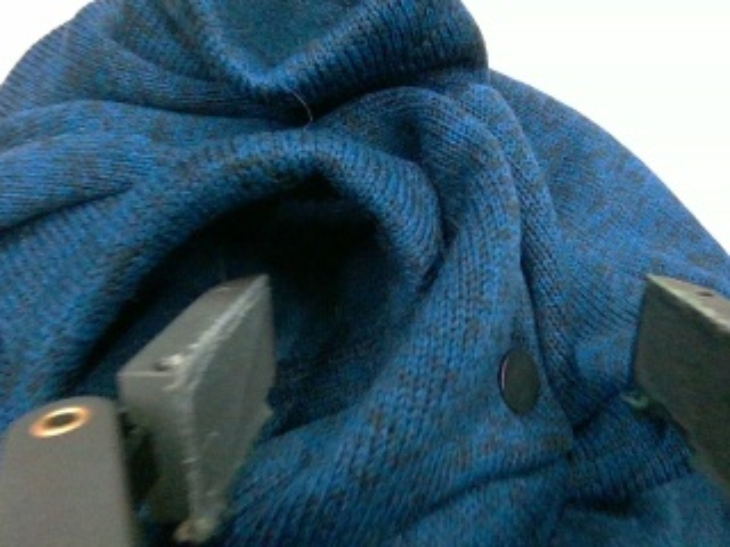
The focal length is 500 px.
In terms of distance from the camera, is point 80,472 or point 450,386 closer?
point 80,472

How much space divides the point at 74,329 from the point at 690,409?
0.11 meters

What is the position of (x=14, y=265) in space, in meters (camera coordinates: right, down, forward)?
(-0.065, -0.001, 0.098)

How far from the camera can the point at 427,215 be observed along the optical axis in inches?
3.68

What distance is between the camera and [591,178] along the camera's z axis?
15.4cm

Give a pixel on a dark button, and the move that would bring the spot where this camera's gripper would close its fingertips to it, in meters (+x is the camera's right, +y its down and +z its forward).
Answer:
[518,379], offset (0.009, 0.013, -0.020)

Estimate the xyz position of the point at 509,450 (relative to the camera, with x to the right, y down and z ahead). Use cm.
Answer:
(2.6, 3.1, 8.6)

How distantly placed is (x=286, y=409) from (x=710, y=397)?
7.5cm

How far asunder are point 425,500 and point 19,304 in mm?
83

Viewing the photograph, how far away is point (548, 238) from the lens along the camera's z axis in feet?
0.36

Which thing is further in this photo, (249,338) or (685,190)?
(685,190)

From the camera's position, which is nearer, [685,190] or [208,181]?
[208,181]

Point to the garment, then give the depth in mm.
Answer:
(384, 206), 91 mm

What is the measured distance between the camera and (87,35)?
130 millimetres

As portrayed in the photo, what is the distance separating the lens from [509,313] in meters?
0.09

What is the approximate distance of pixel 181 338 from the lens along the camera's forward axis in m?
0.08

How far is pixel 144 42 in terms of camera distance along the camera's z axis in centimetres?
12.8

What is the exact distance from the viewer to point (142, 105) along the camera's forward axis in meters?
0.12
